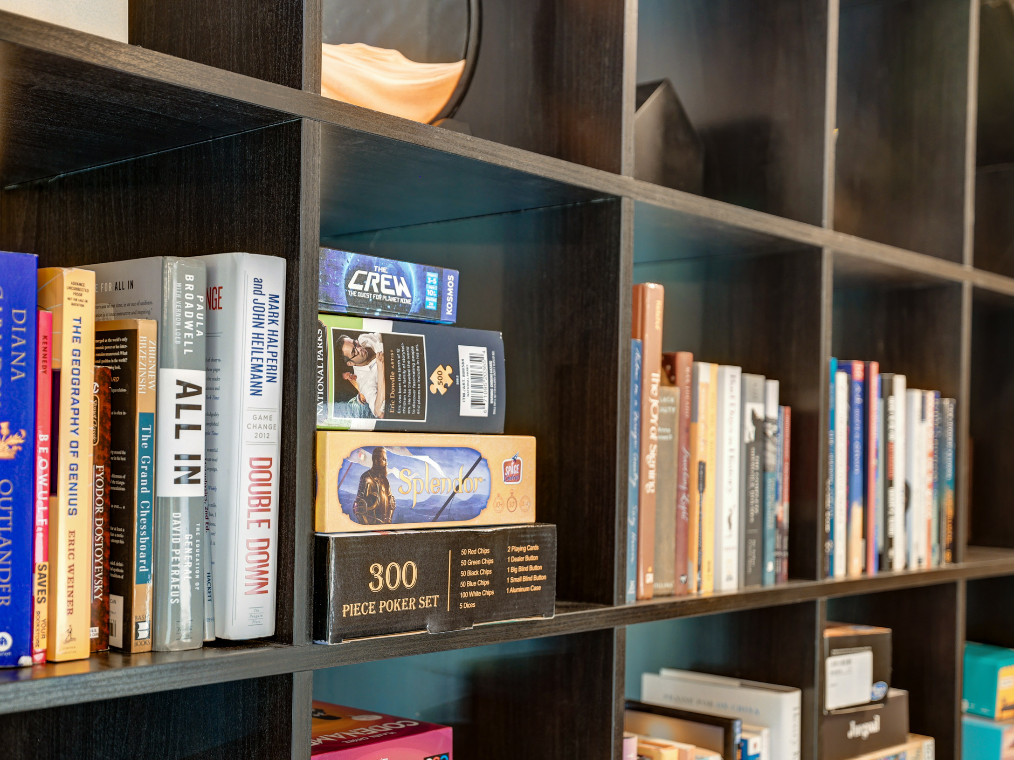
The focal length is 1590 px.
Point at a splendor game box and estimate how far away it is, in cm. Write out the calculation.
Pixel: (422, 482)
Endpoints: (316, 482), (534, 482)
Apparent span = 534 − 316 = 218 px
Physical span ≈ 16.0 cm
Distance = focal length × physical span ÷ apparent span = 1590 × 16.0 ÷ 218 = 116.7 cm
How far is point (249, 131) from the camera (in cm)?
107.5
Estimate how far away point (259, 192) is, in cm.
107.6
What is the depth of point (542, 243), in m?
1.352
